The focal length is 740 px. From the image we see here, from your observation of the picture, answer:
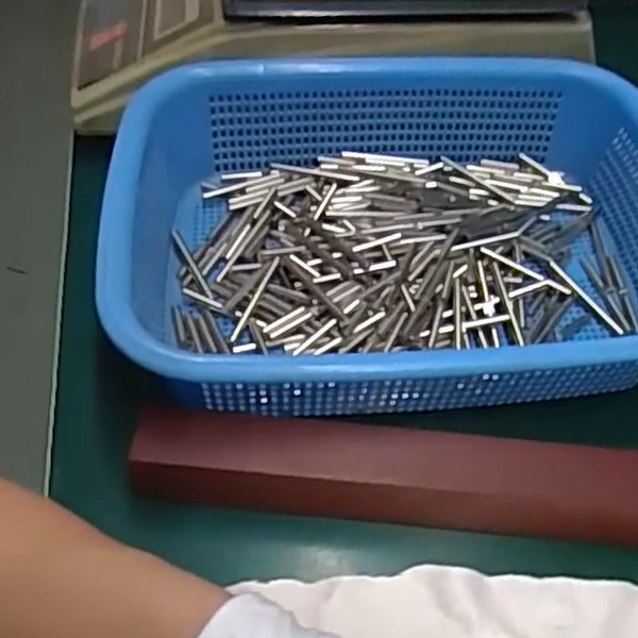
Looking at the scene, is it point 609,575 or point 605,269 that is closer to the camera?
point 609,575

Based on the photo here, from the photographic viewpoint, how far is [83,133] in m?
0.437

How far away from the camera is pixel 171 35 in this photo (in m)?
0.418

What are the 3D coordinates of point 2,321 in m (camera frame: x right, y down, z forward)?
(-0.724, 0.001, 1.779)

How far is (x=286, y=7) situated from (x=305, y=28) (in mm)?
17

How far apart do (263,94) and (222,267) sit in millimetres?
100

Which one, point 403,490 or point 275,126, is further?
point 275,126

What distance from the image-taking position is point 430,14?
1.317 ft

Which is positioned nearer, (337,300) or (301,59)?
(337,300)

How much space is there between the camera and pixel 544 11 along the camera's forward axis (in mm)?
405

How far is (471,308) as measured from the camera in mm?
387

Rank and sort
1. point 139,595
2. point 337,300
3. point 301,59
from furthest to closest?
point 301,59
point 337,300
point 139,595

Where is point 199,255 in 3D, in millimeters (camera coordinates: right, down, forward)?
(-64, -35, 406)

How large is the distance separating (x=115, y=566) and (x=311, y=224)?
0.213 meters

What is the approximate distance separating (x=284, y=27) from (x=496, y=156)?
0.155m

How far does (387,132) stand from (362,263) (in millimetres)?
99

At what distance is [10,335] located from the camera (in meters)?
1.800

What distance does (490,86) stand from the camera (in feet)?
1.378

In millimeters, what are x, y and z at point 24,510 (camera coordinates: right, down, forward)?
(-107, 69, 289)

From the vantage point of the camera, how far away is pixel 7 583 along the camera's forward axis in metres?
0.261

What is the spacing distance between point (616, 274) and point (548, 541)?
162mm

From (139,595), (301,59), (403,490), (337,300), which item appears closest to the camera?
(139,595)

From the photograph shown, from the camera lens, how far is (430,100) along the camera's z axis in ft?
1.397
